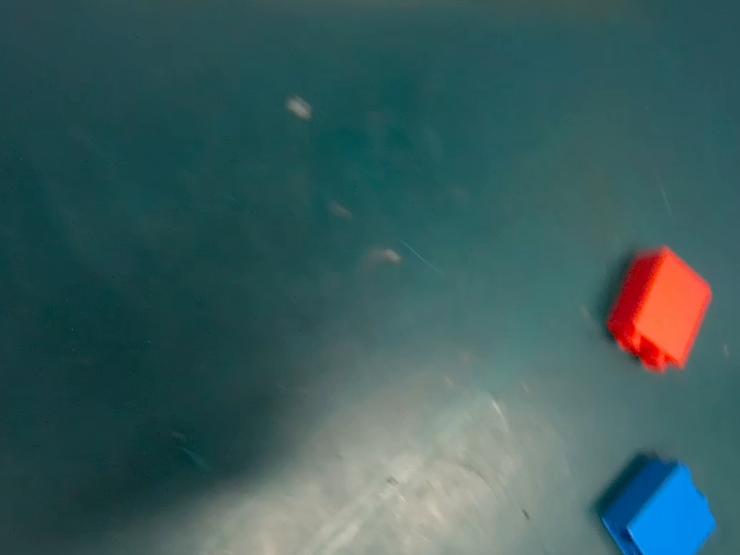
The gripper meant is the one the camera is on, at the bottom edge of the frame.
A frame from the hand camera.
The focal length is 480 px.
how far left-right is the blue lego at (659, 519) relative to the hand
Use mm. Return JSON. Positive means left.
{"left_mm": -120}

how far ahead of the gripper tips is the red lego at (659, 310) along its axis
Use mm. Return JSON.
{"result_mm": 117}

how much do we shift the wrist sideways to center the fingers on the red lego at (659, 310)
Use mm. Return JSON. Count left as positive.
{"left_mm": -124}

